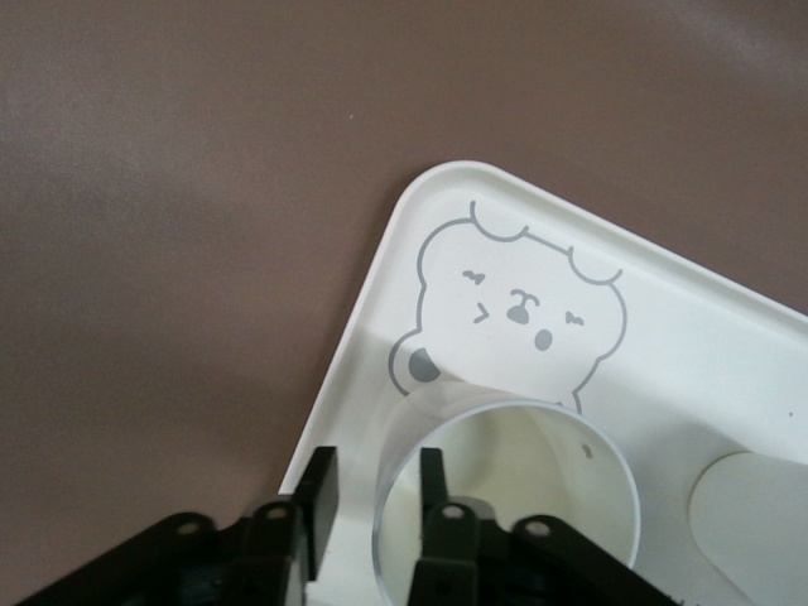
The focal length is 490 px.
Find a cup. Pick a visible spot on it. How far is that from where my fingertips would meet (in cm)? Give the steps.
Where the fingertips would meet: at (377, 493), depth ≈ 16.4 cm
Cup: at (523, 455), depth ≈ 20.0 cm
Ahead = object depth − fingertip depth = 20.0 − 16.4 = 3.6 cm
Right of the fingertips ≈ 5.8 cm
Down from the fingertips ≈ -0.2 cm
Straight-line distance = √(ahead² + right² + down²) = √(3.6² + 5.8² + (-0.2)²) = 6.8 cm
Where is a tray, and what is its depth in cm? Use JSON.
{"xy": [500, 287], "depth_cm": 21.3}
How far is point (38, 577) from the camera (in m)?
0.193
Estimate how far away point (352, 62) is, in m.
0.206
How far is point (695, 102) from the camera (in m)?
0.230
